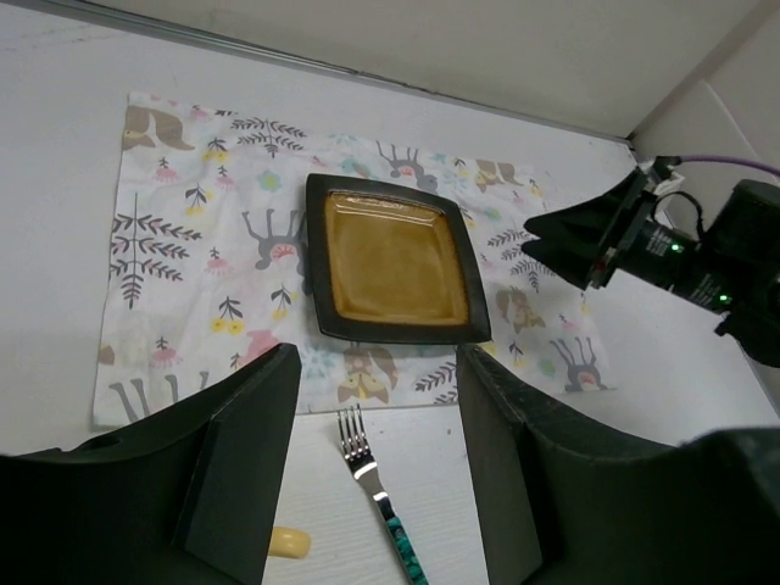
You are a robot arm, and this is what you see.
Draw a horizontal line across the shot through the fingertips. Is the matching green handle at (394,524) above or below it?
below

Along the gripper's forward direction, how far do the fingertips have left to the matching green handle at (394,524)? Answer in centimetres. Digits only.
1.9

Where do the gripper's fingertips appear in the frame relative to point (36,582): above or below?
above

